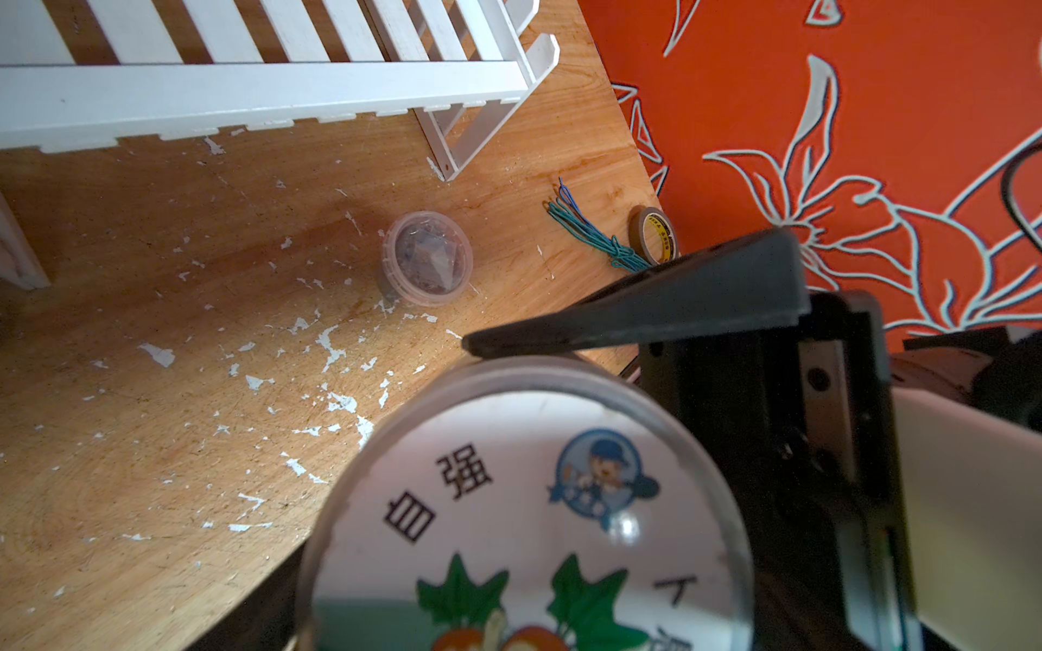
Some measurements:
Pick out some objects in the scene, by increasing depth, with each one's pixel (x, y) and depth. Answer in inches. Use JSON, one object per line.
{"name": "small clear plastic container", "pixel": [427, 260], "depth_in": 11.0}
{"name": "green wire bundle", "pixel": [564, 209], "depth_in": 18.5}
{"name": "tape roll", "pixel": [662, 230], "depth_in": 23.0}

